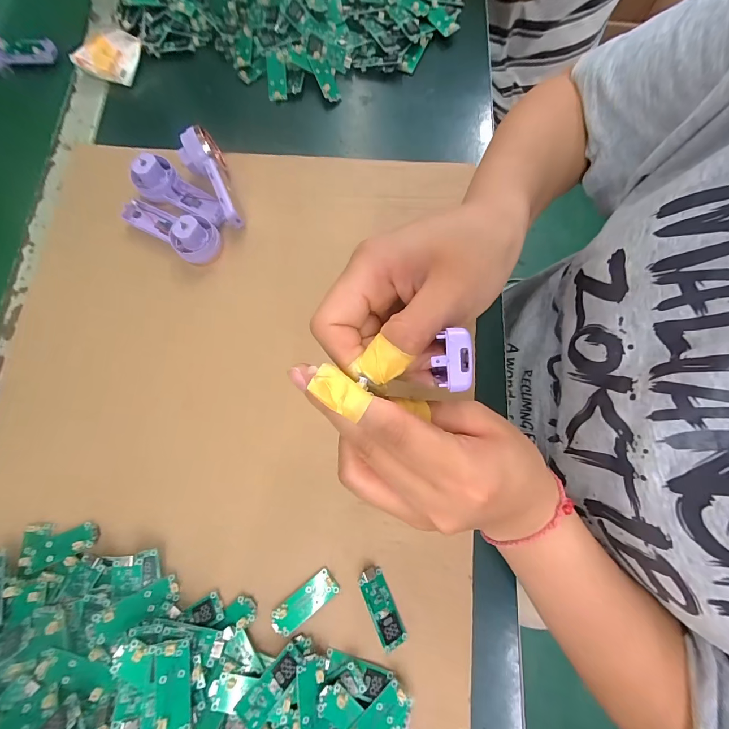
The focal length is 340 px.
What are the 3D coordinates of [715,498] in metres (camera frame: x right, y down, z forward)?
(0.154, 0.059, 0.150)

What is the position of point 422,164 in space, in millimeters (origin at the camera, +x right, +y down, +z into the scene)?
(56, -192, 326)

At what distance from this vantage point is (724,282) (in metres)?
0.161

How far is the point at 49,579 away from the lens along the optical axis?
9.50 inches

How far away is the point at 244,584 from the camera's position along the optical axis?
0.824ft

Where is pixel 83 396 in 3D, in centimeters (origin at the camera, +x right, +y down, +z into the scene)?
(-24.5, 2.8, 29.7)

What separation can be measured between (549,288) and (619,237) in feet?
0.375

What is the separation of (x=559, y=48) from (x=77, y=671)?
910 millimetres

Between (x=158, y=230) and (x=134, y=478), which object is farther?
(x=158, y=230)

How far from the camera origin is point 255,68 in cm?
35.8

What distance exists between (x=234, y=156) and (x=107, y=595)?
37.8cm

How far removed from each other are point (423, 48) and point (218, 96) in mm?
225

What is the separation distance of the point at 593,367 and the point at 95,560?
1.198ft

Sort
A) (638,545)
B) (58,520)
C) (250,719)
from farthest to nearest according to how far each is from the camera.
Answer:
1. (58,520)
2. (250,719)
3. (638,545)

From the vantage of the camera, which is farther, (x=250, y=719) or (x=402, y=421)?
(x=250, y=719)

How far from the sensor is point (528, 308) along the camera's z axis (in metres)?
0.334

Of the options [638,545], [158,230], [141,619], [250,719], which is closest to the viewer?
[638,545]

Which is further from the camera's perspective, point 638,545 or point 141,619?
point 141,619

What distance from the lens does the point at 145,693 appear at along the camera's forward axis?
0.209m

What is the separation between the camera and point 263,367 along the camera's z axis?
0.992 ft

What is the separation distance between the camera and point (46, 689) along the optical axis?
21.1 centimetres

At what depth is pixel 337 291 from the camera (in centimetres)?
14.8

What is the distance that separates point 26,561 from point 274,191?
1.163 feet
